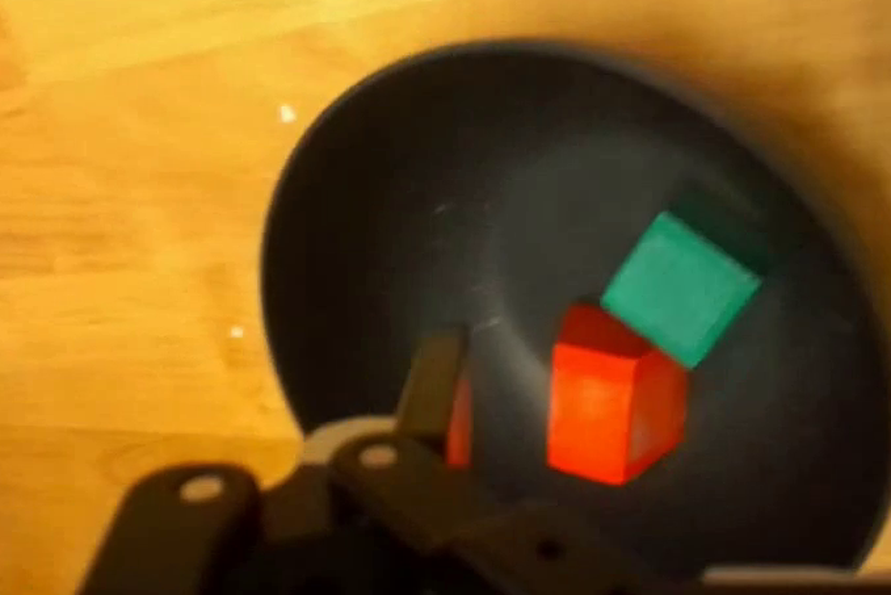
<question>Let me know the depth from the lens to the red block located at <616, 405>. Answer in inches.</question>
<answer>About 10.5 in from the camera.</answer>
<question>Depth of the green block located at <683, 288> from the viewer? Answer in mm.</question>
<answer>Somewhere near 257 mm.</answer>
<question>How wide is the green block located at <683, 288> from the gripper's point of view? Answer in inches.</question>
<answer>roughly 1.3 in</answer>
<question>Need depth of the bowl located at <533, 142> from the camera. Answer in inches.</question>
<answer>Looks like 10.8 in.</answer>
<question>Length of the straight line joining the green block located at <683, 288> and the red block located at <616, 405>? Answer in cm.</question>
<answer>Somewhere around 3.8 cm.</answer>
